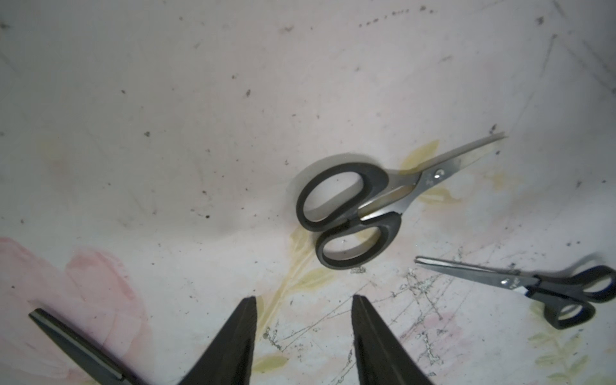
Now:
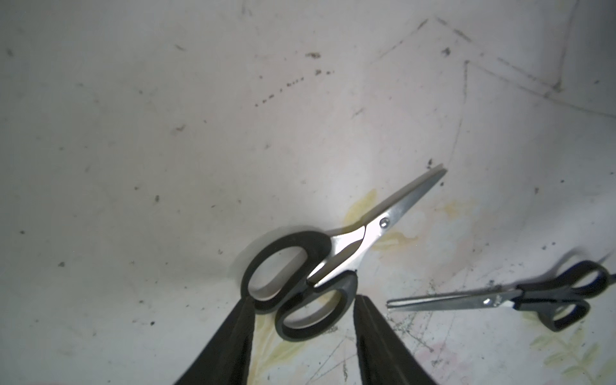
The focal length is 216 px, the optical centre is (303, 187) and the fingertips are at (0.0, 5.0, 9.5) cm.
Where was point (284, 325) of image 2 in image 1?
[322, 251]
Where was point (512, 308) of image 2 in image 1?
[524, 295]
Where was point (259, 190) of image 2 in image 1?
[338, 111]
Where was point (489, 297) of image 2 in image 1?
[508, 277]
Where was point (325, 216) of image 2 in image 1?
[388, 154]
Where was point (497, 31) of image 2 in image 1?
[589, 13]
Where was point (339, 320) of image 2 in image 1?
[371, 261]
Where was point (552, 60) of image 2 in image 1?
out of view
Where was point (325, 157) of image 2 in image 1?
[405, 95]
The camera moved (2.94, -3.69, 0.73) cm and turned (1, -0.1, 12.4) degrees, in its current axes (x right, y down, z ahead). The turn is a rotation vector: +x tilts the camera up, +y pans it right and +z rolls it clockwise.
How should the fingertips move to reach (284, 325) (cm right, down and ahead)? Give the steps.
Match in image 1: (322, 251)
Lens distortion: small
Without the rotation = (322, 251) rotated by (-1, 0.1, -12.4) degrees = (336, 249)
Disparity in y = 249 − 325 = -76 px
Pixels from centre = 249 − 187 = 62 px
Depth = (focal length × move down − pixels from centre × move ahead) ÷ disparity = (216 × (-3.69) − 62 × 0.73) ÷ (-76) = (-797.04 − 45.26) ÷ (-76) = -842.3 ÷ (-76) = 11.1 cm
Right of the camera ≈ -1.0 cm
Down from the camera ≈ 6.6 cm
Offset = (right, down, depth) − fingertips = (-1.0, 6.6, 11.1) − (0.0, 5.0, 9.5) = (-1.0, 1.6, 1.6) cm
Would the fingertips close on that exact spot? no
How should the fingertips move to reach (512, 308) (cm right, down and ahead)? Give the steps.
Match in image 1: (524, 295)
Lens distortion: small
Without the rotation = (524, 295) rotated by (-1, 0.1, -12.4) degrees = (545, 249)
Disparity in y = 249 − 308 = -59 px
Pixels from centre = 249 − 187 = 62 px
Depth = (focal length × move down − pixels from centre × move ahead) ÷ disparity = (216 × (-3.69) − 62 × 0.73) ÷ (-59) = (-797.04 − 45.26) ÷ (-59) = -842.3 ÷ (-59) = 14.3 cm
Right of the camera ≈ 13.8 cm
Down from the camera ≈ 7.5 cm
Offset = (right, down, depth) − fingertips = (13.8, 7.5, 14.3) − (0.0, 5.0, 9.5) = (13.8, 2.5, 4.8) cm
Would the fingertips close on that exact spot? no
